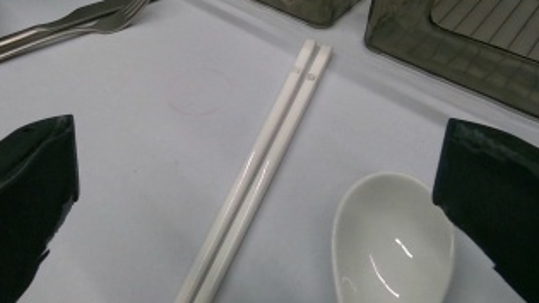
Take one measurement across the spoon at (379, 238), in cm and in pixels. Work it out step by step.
Actual span ≈ 4.4 cm
Edges: (332, 238), (454, 238)
Apparent span = 454 − 332 = 122 px
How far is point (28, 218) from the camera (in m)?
0.066
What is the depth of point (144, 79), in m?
0.239
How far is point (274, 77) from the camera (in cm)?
22.6
